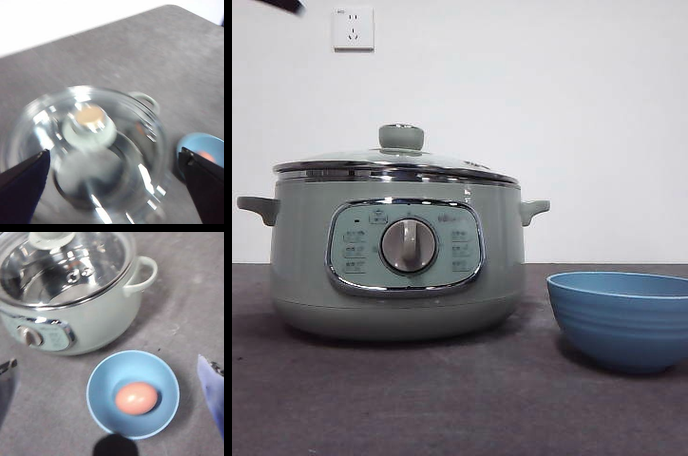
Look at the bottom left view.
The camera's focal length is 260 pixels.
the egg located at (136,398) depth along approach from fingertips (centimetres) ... 17.4
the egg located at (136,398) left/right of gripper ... right
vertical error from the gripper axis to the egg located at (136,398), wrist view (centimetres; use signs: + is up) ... -16.0
